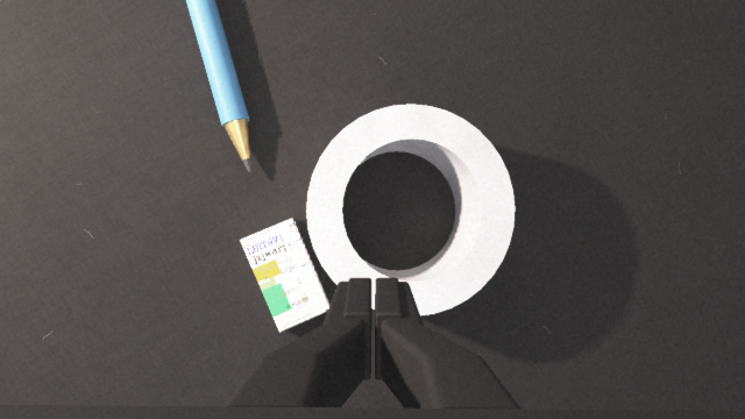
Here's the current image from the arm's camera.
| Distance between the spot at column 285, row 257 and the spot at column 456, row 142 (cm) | 11.9 |
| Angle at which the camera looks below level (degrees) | 83 |
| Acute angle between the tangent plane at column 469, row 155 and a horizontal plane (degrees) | 1 |
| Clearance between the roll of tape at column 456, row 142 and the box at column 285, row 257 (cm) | 0.6 |
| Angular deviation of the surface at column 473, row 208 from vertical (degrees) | 0 |
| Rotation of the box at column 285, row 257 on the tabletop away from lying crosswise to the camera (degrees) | 67 |
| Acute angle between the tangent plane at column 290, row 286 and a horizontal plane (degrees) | 0 |
